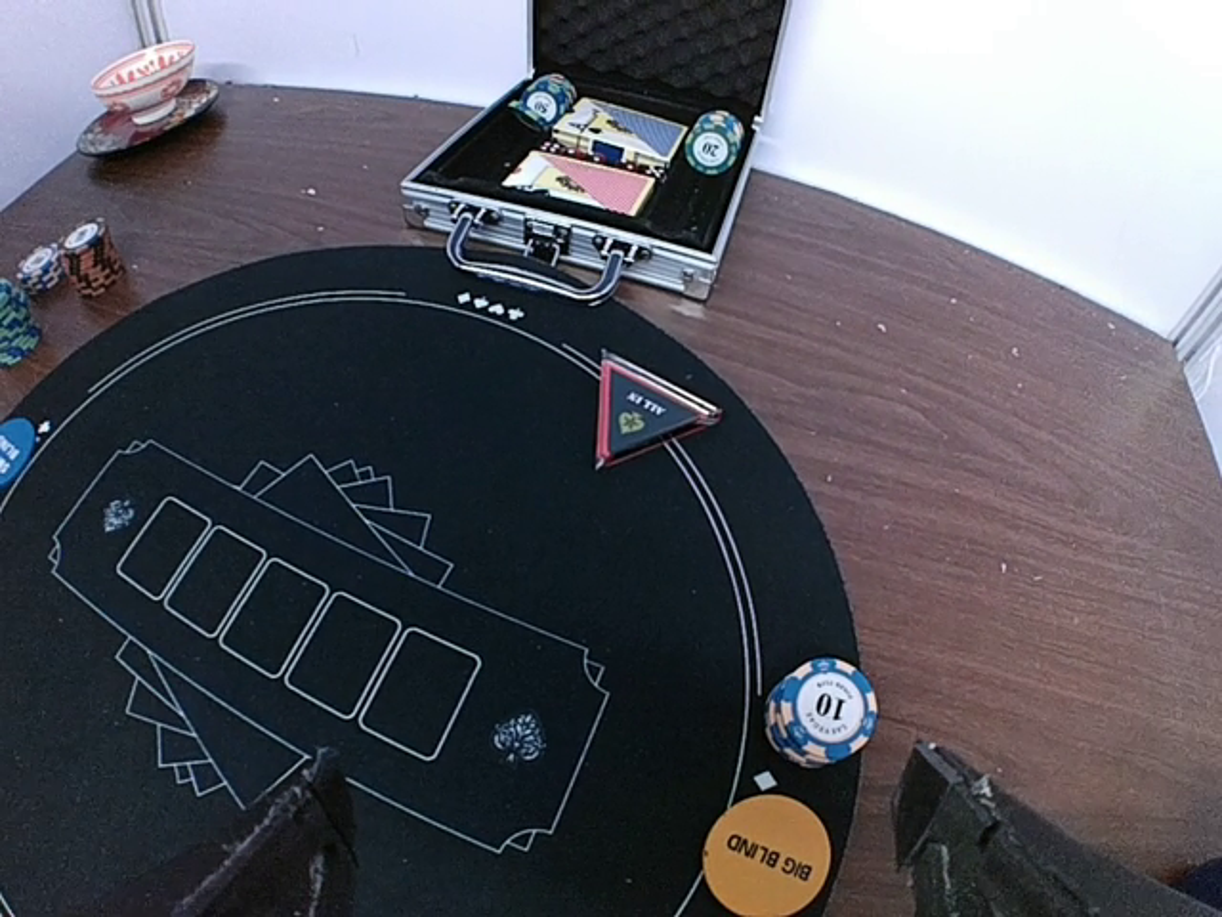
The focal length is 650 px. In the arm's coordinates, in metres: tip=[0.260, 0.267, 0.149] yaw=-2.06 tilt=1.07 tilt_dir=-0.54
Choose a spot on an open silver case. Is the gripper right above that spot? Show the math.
Open silver case: at (592, 163)
Going straight down, the gripper lands at: (594, 842)
Error right in the picture ≈ -0.010 m
Error up in the picture ≈ 0.408 m
Picture right, in the arm's axes = (cos(yaw), sin(yaw)) = (cos(-2.06), sin(-2.06)) = (-0.470, -0.883)
Picture up, in the arm's axes = (-sin(yaw), cos(yaw)) = (0.883, -0.470)
Move = error right · picture right + error up · picture up = -0.010 · (-0.470, -0.883) + 0.408 · (0.883, -0.470) = (0.365, -0.183) m
New position = tip + move = (0.260, 0.267) + (0.365, -0.183) = (0.625, 0.084) m
Length of the move = √(0.365² + (-0.183)²) = 0.408 m
Lined up (within 0.02 m)? 0.408 ≥ 0.02, so no
